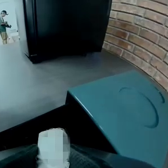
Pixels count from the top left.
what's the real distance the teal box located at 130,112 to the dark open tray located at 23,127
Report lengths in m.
Estimated: 0.146 metres.
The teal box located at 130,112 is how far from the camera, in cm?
It's about 11.3 centimetres away.
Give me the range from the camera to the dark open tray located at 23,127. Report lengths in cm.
8.2 centimetres, roughly.
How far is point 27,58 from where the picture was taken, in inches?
Point 27,58 sits about 13.2 inches away.
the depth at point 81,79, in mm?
Maybe 273 millimetres.
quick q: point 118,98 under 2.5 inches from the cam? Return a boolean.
false
